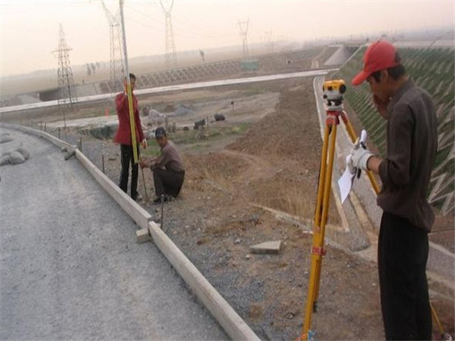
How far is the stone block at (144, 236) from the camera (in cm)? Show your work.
Endpoints: (143, 228), (143, 243)
Actual span: about 21.0 cm
Span in pixels = 243 - 228 = 15 px
Focal length: about 460 px
Depth = focal length * actual span / span in pixels = 460 * 21.0 / 15 = 644.0 cm
